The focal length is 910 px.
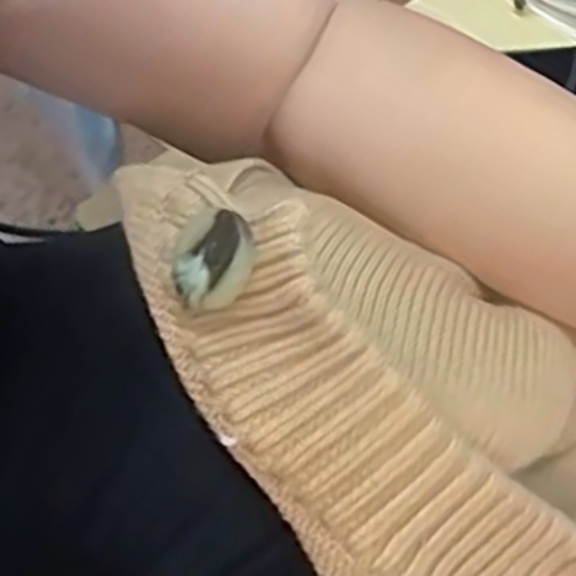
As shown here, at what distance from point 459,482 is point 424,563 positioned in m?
0.025

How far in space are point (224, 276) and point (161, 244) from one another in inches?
1.25

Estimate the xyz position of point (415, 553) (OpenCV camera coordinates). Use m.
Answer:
(0.035, 0.070, 0.256)

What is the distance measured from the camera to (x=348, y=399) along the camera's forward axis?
24.4 centimetres

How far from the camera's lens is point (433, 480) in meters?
0.246

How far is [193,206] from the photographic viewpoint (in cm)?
26.1

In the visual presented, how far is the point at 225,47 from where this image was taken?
0.297 metres

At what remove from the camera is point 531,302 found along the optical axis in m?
0.284

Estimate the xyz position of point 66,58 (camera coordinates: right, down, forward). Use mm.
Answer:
(-70, -73, 296)

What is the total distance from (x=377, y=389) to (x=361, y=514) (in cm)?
3.3

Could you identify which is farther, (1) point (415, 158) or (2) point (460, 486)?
(1) point (415, 158)

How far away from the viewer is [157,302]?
0.876 ft

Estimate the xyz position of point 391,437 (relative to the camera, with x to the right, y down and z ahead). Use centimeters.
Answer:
(2.7, 3.8, 24.2)

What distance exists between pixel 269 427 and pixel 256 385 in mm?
11

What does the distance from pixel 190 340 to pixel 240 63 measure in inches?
3.88

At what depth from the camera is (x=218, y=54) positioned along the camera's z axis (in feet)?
0.978

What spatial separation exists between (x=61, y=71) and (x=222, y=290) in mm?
108

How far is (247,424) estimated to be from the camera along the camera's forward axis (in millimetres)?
250

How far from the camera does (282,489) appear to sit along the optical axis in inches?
9.95
